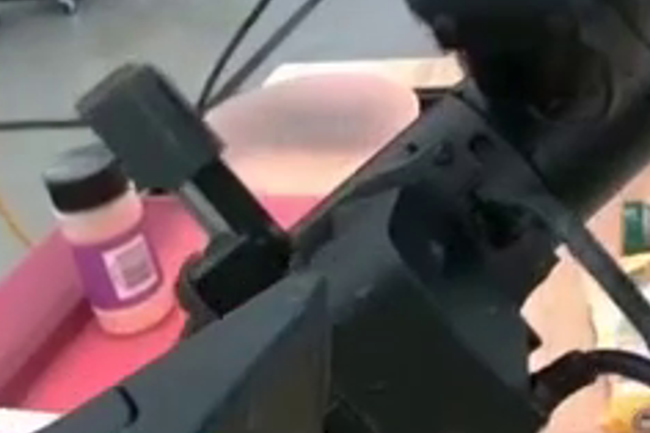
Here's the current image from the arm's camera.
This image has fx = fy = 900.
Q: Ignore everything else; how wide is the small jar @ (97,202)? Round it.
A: approximately 4 cm
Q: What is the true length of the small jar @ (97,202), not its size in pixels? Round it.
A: approximately 12 cm
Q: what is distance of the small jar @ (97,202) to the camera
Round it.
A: approximately 51 cm
